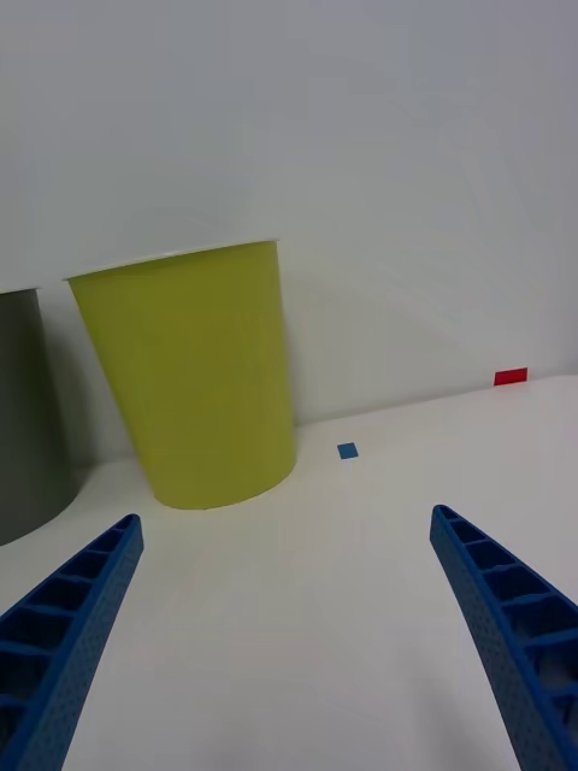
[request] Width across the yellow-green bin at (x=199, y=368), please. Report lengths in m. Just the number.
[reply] 0.167
